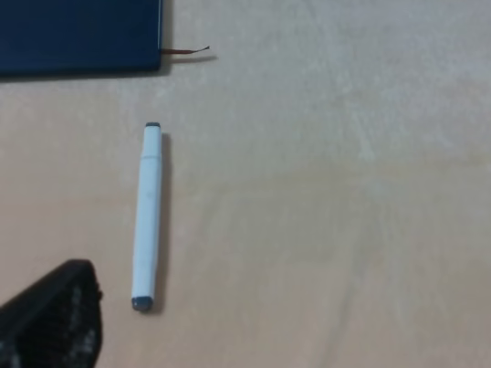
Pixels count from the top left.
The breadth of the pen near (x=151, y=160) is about 1.6 centimetres.
